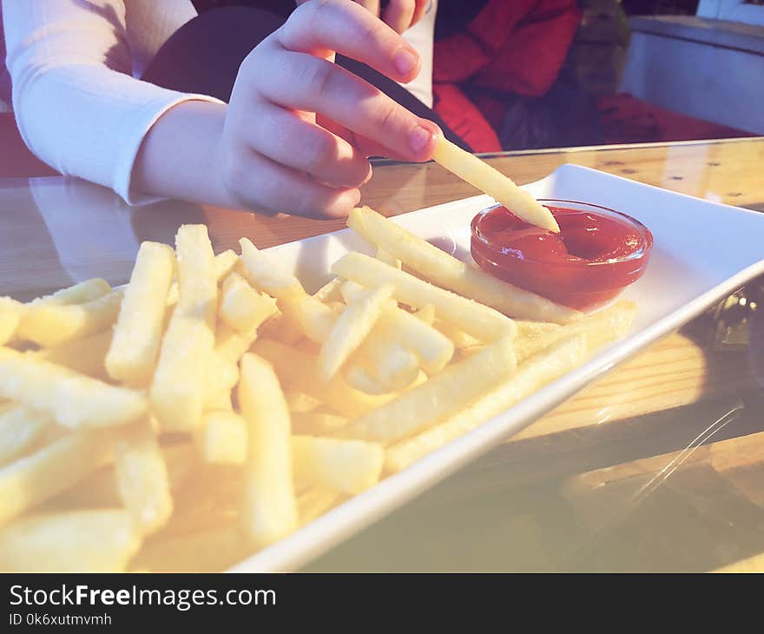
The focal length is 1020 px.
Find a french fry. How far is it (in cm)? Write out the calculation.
Pixel: (455, 271)
Edge pixels: (347, 219), (573, 320)
Apparent size = √((573 - 347)² + (320 - 219)²) = 248 px
Physical size ≈ 8.4 cm
Distance from the camera = focal length × physical size / apparent size = 1020 × 8.4 / 248 = 34.5 cm
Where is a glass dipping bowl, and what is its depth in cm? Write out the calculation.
Pixel: (566, 273)
Edge pixels: (472, 255), (646, 264)
Apparent size = √((646 - 472)² + (264 - 255)²) = 174 px
Physical size ≈ 6.5 cm
Distance from the camera = focal length × physical size / apparent size = 1020 × 6.5 / 174 = 38.1 cm
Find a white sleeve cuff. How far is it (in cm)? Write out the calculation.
Pixel: (137, 141)
Edge pixels: (119, 194), (175, 94)
Apparent size = √((175 - 119)² + (194 - 94)²) = 115 px
Physical size ≈ 5.0 cm
Distance from the camera = focal length × physical size / apparent size = 1020 × 5.0 / 115 = 44.3 cm
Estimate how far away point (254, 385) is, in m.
0.280
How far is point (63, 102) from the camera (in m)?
0.473
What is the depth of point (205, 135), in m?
0.435
